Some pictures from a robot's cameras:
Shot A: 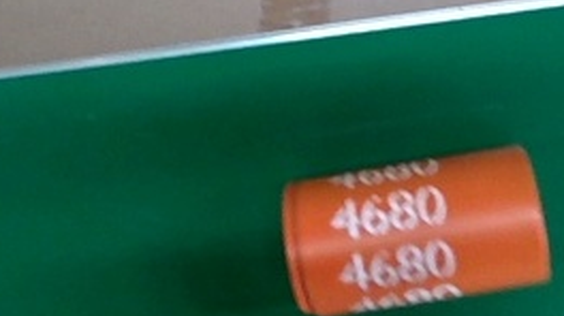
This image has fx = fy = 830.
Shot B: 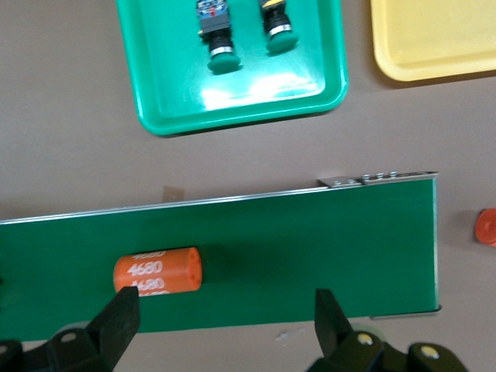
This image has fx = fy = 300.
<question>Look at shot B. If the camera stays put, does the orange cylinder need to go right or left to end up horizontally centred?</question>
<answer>right</answer>
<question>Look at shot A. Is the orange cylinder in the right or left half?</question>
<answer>right</answer>
